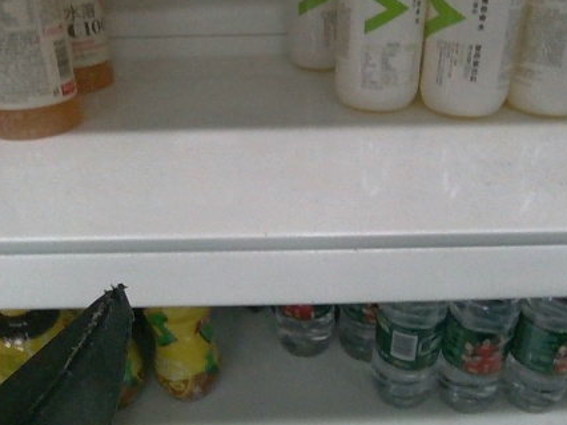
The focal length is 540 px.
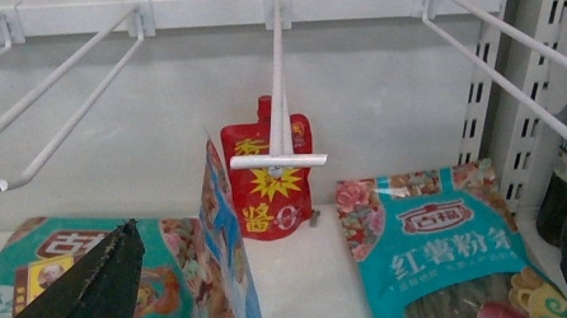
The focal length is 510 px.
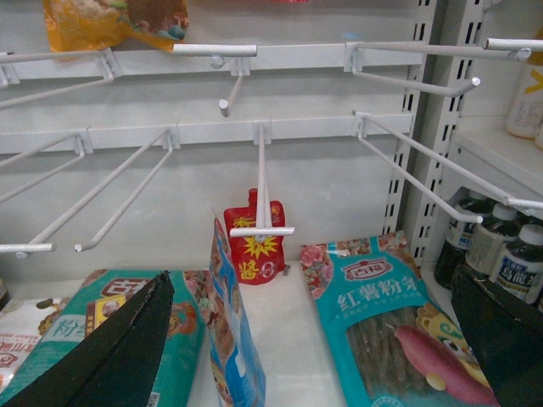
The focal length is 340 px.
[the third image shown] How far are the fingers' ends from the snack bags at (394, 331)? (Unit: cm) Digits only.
39.6
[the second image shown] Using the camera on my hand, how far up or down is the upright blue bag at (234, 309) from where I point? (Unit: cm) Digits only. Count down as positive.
18.3
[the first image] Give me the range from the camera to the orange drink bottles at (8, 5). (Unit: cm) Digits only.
33.4
